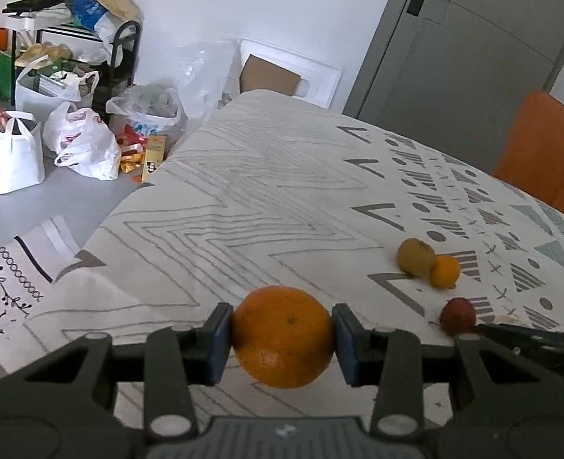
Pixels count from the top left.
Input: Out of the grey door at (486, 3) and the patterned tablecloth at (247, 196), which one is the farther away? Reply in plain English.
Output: Of the grey door at (486, 3) and the patterned tablecloth at (247, 196), the more distant from the viewpoint is the grey door.
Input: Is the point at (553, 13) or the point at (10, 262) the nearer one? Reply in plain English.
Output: Measured from the camera, the closer of the point at (553, 13) and the point at (10, 262) is the point at (10, 262).
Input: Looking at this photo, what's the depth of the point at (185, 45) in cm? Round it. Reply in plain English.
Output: The depth at the point at (185, 45) is 147 centimetres.
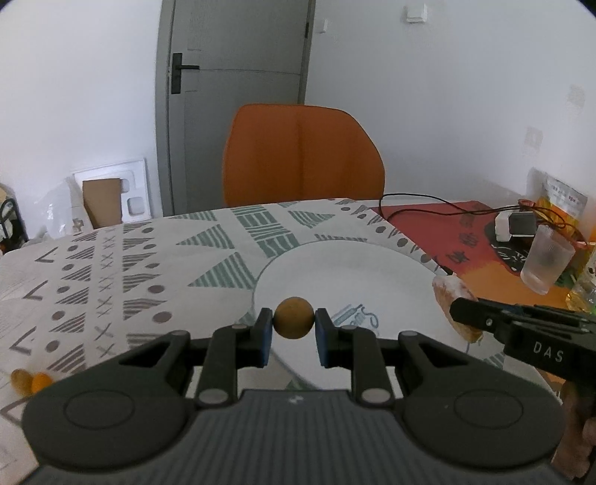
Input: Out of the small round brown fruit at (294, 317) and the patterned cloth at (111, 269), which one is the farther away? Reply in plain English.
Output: Of the small round brown fruit at (294, 317) and the patterned cloth at (111, 269), the more distant from the viewpoint is the patterned cloth.
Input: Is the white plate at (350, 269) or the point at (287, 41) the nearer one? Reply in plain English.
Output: Measured from the camera, the closer of the white plate at (350, 269) and the point at (287, 41) is the white plate at (350, 269).
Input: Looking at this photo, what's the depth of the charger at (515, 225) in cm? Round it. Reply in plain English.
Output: The depth at the charger at (515, 225) is 46 centimetres.
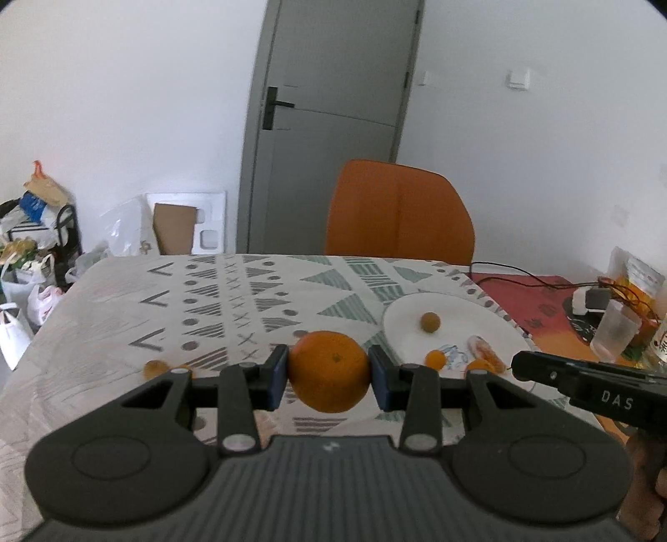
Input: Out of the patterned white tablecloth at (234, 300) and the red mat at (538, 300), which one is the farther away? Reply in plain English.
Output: Of the patterned white tablecloth at (234, 300) and the red mat at (538, 300), the more distant from the viewpoint is the red mat.
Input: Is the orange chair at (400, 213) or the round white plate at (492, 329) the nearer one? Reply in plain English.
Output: Measured from the camera, the closer of the orange chair at (400, 213) and the round white plate at (492, 329) is the round white plate.
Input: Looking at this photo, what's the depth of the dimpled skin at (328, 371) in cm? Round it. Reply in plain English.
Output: The depth at the dimpled skin at (328, 371) is 13 centimetres.
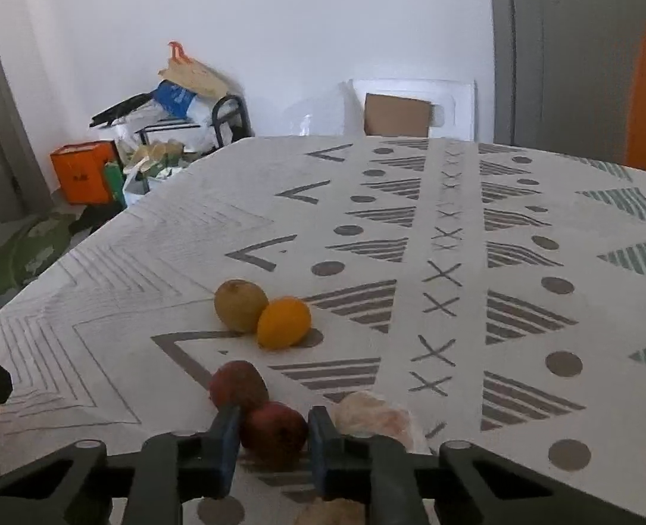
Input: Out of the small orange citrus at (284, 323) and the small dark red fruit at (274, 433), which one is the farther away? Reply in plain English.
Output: Of the small orange citrus at (284, 323) and the small dark red fruit at (274, 433), the more distant from the viewpoint is the small orange citrus.
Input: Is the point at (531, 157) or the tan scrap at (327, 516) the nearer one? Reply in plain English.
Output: Measured from the camera, the closer of the point at (531, 157) and the tan scrap at (327, 516) is the tan scrap at (327, 516).
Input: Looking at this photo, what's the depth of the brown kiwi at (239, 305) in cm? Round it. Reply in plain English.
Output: The depth at the brown kiwi at (239, 305) is 22 centimetres.
